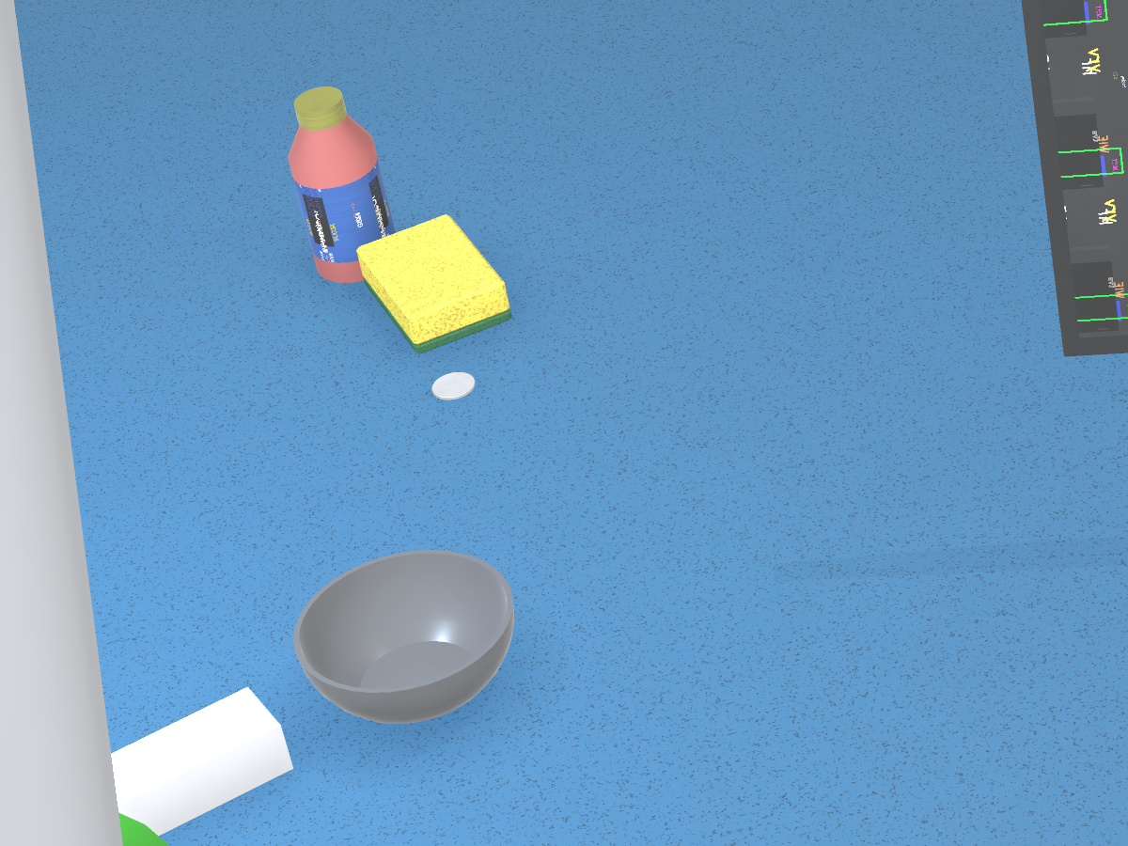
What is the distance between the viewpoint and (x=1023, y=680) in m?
1.78

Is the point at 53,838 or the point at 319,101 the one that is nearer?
the point at 53,838

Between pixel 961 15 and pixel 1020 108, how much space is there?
0.431 ft

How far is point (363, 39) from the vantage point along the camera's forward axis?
96.61 inches

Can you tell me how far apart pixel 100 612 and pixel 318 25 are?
25.46 inches

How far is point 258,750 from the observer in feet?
5.93

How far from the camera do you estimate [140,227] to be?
230.1cm

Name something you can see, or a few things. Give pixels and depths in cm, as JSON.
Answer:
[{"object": "coin", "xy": [453, 385], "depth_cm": 208.4}, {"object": "block", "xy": [199, 762], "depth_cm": 179.5}]

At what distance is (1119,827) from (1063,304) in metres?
0.27

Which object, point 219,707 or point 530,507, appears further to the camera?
point 530,507

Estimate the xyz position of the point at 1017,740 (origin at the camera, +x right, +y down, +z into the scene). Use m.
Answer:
(0.223, 0.156, 1.746)

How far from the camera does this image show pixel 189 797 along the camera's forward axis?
1.80 metres

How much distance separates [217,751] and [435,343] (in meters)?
0.40

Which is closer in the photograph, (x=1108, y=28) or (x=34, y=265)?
(x=34, y=265)

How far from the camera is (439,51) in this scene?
2.42m

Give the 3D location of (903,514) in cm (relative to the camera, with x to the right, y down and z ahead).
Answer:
(18.2, 4.9, 191.0)

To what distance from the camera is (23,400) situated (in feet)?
4.32

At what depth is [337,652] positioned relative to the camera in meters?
1.87
